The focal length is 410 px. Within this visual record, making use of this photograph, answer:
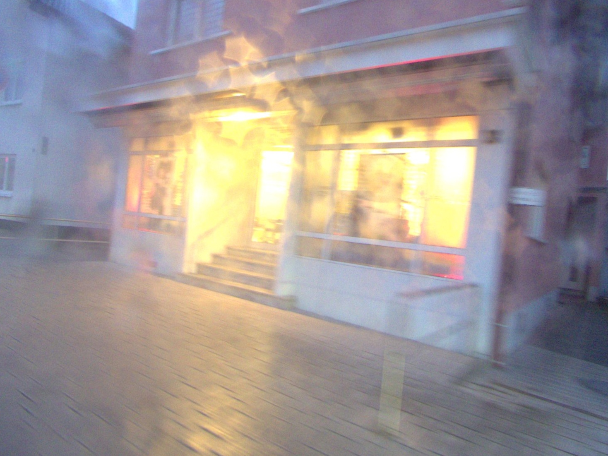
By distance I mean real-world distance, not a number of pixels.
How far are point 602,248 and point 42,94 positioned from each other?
1956 centimetres

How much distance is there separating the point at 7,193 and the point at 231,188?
361 inches

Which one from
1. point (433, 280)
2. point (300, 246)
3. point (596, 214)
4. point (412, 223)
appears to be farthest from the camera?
point (596, 214)

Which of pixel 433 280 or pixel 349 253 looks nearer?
pixel 433 280

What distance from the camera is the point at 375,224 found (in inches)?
232

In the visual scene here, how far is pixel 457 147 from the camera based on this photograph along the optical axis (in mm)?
5128

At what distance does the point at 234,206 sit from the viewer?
8509 mm

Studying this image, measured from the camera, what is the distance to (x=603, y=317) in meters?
11.8

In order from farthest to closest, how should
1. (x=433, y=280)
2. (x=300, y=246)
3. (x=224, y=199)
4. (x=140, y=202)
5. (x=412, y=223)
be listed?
(x=140, y=202), (x=224, y=199), (x=300, y=246), (x=412, y=223), (x=433, y=280)

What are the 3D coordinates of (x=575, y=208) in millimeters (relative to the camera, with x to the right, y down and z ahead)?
(11074, -755, 16049)

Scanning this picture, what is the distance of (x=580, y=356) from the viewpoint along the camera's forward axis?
6.90 m

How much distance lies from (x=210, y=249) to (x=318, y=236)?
282 centimetres

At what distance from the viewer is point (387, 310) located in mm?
5555

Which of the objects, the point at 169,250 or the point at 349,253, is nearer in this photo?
the point at 349,253

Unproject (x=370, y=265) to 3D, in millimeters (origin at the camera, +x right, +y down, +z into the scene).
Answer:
(952, 521, 5816)

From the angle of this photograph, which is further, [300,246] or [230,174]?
[230,174]

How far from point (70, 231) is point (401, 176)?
11661 millimetres

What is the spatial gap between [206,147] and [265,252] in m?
2.28

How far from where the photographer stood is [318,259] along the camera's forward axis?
6349 mm

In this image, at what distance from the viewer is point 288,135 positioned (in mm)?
7765

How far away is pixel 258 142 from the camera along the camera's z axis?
28.8 feet

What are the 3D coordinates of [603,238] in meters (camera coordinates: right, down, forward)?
(11.33, 0.38, 14.81)

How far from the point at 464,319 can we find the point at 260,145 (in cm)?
553
